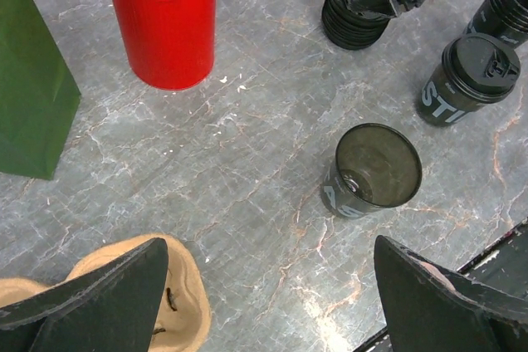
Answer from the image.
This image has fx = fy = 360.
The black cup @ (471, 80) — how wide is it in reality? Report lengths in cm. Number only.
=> 7.8
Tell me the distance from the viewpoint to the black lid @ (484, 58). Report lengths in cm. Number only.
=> 40.5
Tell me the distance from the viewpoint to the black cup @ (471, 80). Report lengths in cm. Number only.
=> 39.0
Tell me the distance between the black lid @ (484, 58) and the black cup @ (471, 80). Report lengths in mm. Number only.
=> 41
